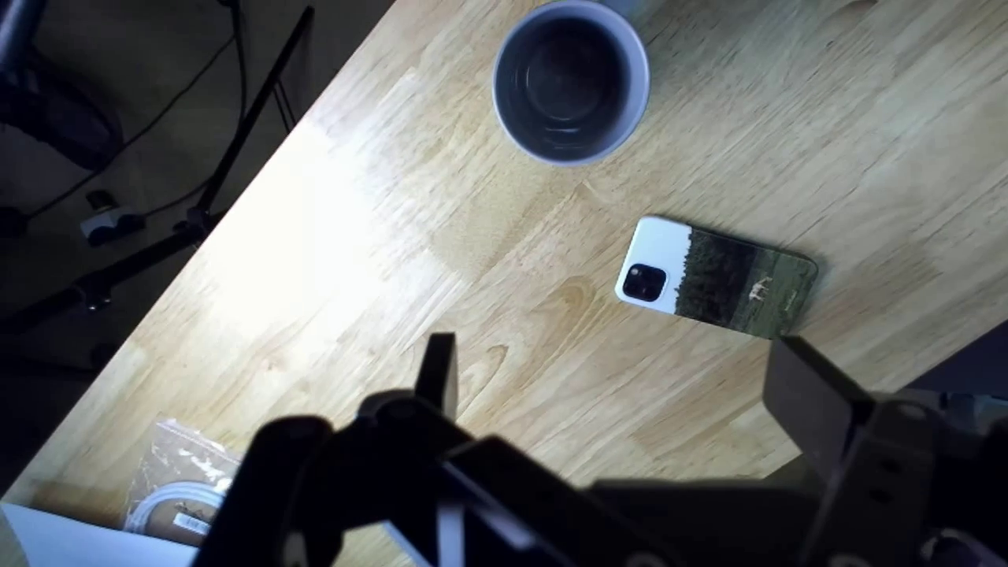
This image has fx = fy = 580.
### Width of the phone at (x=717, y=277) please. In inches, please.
3.0 in.

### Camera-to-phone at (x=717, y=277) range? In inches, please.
18.3 in.

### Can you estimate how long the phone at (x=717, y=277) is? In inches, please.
6.1 in.

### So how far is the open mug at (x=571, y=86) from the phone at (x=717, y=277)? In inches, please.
7.5 in.

